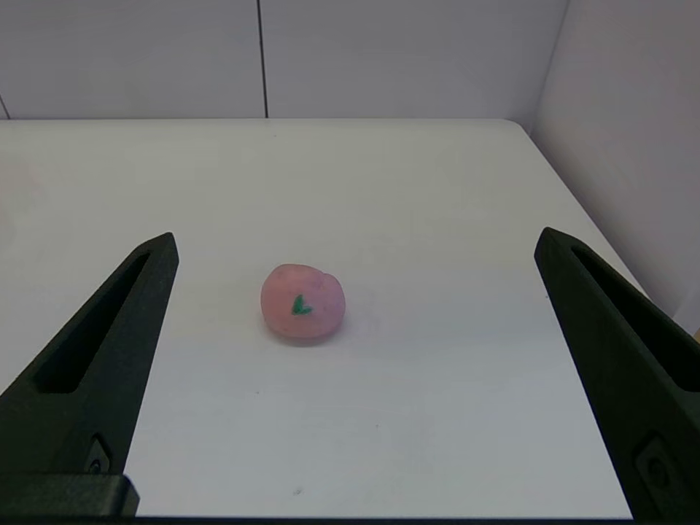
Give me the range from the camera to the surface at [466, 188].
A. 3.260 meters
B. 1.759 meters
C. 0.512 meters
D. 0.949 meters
C.

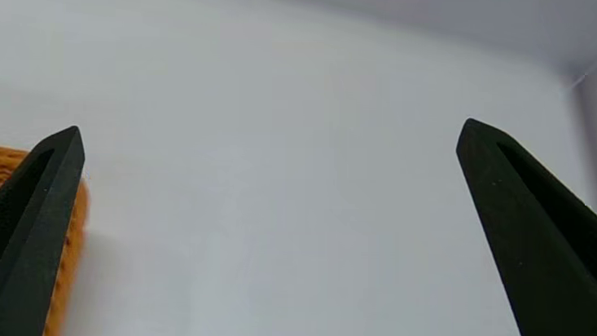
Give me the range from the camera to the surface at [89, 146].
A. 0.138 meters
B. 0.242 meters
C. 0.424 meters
C.

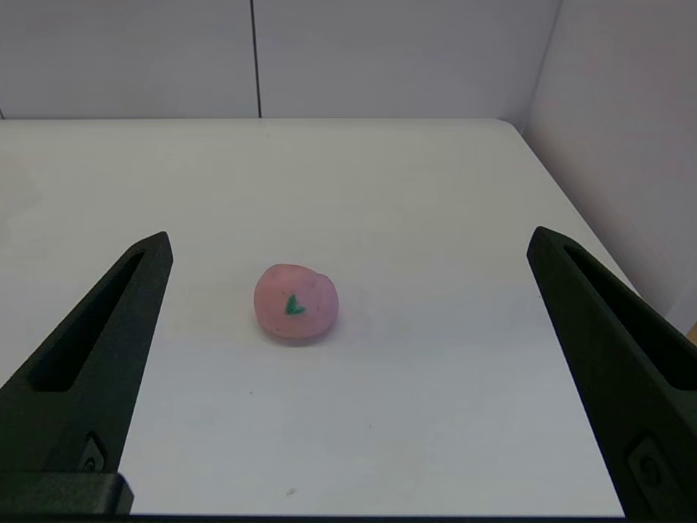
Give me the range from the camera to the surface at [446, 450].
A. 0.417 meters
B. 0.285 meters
B.

